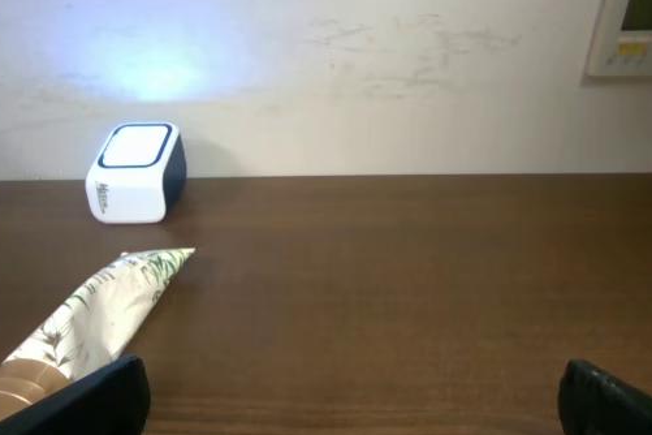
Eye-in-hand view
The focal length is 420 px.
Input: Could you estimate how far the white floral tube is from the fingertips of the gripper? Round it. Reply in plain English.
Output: Approximately 26 cm.
